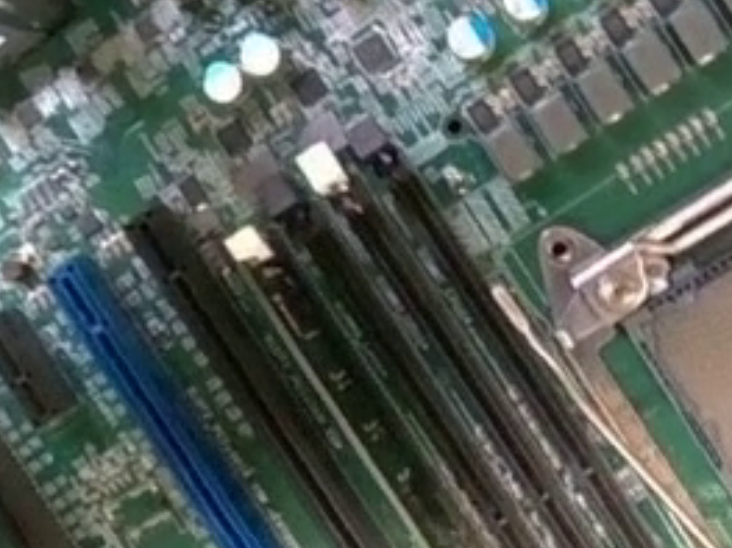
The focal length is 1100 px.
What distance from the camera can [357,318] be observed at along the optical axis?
8.85 inches

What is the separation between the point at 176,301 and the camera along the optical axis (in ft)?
0.734

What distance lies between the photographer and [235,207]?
231mm

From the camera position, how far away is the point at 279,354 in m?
0.232

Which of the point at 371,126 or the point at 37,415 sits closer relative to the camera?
the point at 371,126

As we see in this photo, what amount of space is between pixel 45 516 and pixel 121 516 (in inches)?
0.65

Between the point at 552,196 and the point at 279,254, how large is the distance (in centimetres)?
5.6

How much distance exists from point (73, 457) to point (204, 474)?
0.035 m

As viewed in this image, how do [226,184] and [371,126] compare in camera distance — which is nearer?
[371,126]

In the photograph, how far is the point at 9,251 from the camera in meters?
0.238

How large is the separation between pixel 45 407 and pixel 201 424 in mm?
33

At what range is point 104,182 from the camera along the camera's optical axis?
0.768ft

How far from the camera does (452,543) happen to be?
8.98 inches

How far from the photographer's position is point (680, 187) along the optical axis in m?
0.219

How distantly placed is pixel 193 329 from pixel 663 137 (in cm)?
10.2

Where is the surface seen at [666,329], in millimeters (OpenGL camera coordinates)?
(60, -11, -219)

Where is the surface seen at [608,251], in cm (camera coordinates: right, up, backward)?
(4.8, 0.4, -21.9)

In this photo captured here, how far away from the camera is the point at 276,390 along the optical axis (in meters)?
0.224

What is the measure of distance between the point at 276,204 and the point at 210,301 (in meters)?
0.028

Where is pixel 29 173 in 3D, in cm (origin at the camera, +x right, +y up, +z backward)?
(-7.3, 2.1, -23.6)

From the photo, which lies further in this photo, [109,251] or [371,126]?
[109,251]
